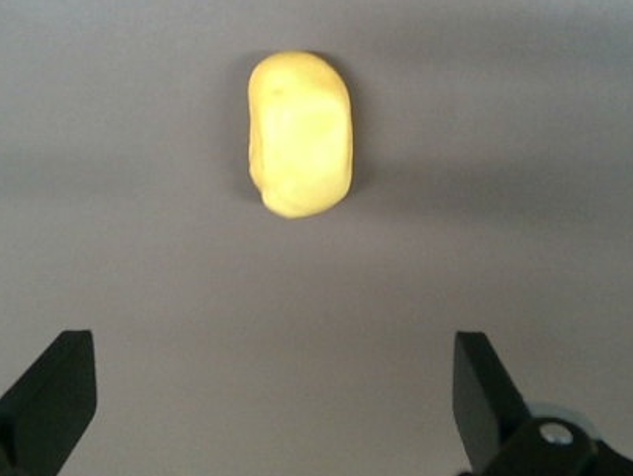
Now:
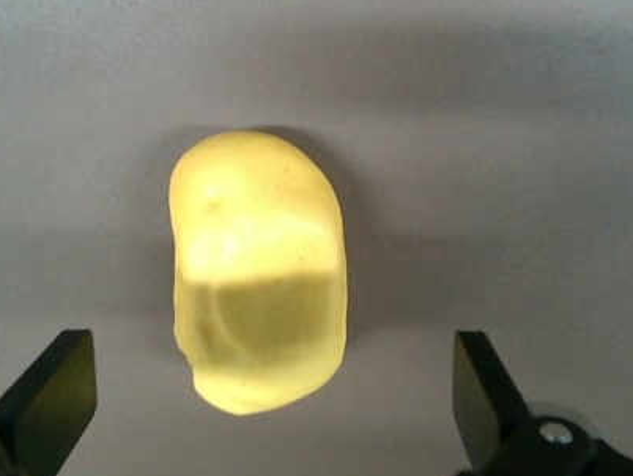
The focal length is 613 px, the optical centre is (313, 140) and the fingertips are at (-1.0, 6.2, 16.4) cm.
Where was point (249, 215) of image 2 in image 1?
[298, 95]
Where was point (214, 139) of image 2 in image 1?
[278, 55]
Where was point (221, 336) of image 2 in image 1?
[280, 167]
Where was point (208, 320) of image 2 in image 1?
[273, 157]
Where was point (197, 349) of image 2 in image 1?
[266, 174]
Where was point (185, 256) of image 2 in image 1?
[260, 120]
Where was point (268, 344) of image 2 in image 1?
[307, 172]
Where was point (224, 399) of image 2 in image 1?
[281, 205]
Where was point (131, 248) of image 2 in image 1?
[220, 126]
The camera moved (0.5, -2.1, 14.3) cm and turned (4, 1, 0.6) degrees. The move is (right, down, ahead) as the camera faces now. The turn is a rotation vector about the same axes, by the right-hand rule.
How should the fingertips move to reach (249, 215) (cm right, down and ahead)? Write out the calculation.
Match in image 1: (298, 95)
Lens distortion: small
With the camera's turn undone = (298, 95) rotated by (-4, -1, -0.6) degrees = (287, 138)
Disparity in y = 138 - 215 = -77 px
Pixels from centre = 138 - 140 = -2 px
Depth = (focal length · move down - pixels from centre · move ahead) / disparity = (613 · (-2.1) - (-2) · 14.3) / (-77) = (-1287.3 - (-28.6)) / (-77) = -1258.7 / (-77) = 16.3 cm
Right of the camera = (x - centre x) · depth / focal length = (249 - 313) · 16.3 / 613 = -1.7 cm
Down from the camera = (y - centre y) · depth / focal length = (215 - 140) · 16.3 / 613 = 2.0 cm
From the fingertips = (right, down, depth) - fingertips = (-1.7, 2.0, 16.3) - (-1.0, 6.2, 16.4) = (-0.7, -4.2, -0.1) cm
Between the fingers? no
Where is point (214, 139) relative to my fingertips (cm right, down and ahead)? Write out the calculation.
Match in image 1: (278, 55)
Lens distortion: small
With the camera's turn undone = (278, 55) rotated by (-4, -1, -0.6) degrees = (267, 99)
Disparity in x = 267 - 214 = 53 px
Pixels from centre = 267 - 313 = -46 px
Depth = (focal length · move right - pixels from centre · move ahead) / disparity = (613 · 0.5 - (-46) · 14.3) / 53 = (306.5 - (-657.8)) / 53 = 964.3 / 53 = 18.2 cm
Right of the camera = (x - centre x) · depth / focal length = (214 - 313) · 18.2 / 613 = -2.9 cm
Down from the camera = (y - centre y) · depth / focal length = (139 - 140) · 18.2 / 613 = 0.0 cm
From the fingertips = (right, down, depth) - fingertips = (-2.9, 0.0, 18.2) - (-1.0, 6.2, 16.4) = (-1.9, -6.2, 1.8) cm
Between the fingers? no
